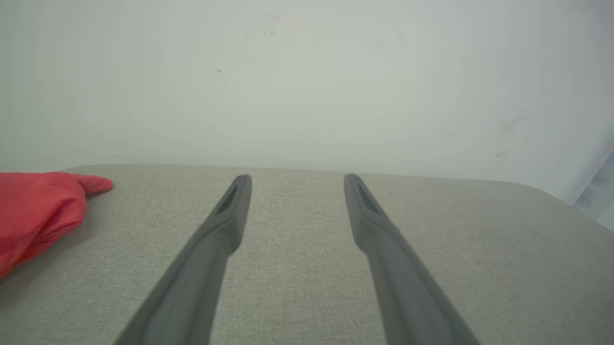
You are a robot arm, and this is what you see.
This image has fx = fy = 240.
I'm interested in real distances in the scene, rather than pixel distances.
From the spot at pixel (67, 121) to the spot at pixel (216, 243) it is 28.1 inches.
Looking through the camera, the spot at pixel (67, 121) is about 20.7 inches away.
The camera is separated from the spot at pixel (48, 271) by 8.6 inches.
